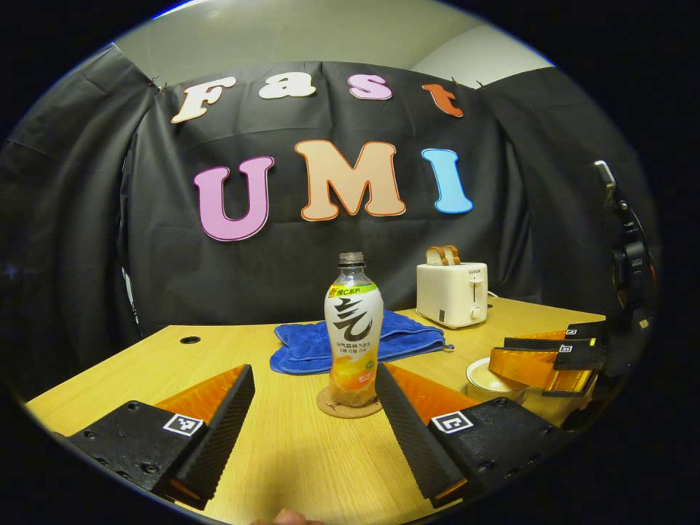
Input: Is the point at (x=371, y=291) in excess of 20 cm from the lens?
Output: Yes.
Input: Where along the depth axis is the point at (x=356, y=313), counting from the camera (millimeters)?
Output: 241 mm.
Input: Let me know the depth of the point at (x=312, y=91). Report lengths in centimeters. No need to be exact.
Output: 80 cm.
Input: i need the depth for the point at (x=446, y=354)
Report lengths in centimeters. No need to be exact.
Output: 41 cm.
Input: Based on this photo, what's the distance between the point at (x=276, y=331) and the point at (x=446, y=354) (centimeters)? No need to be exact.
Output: 38 cm.
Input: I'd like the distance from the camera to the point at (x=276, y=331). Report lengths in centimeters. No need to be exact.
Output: 50 cm.
